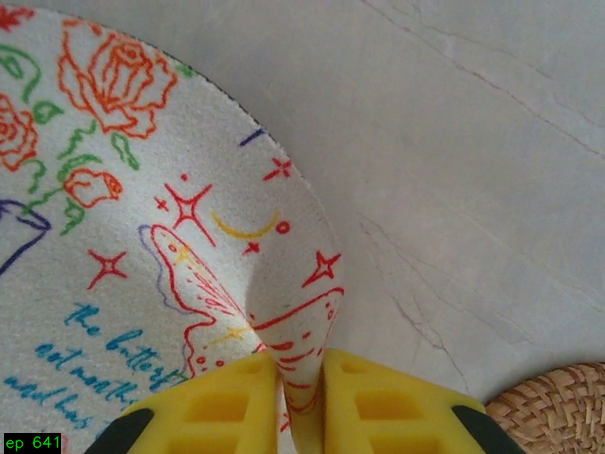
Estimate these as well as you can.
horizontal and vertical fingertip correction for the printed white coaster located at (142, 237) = 0.035 m left and 0.035 m up
